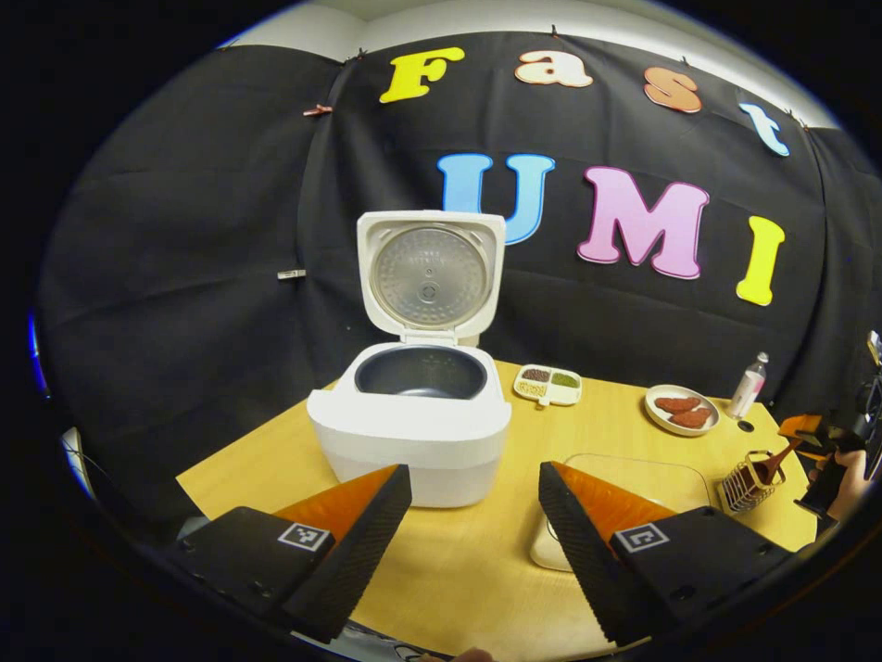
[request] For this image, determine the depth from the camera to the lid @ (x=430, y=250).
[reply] Around 467 mm
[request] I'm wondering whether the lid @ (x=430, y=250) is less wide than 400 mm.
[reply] Yes
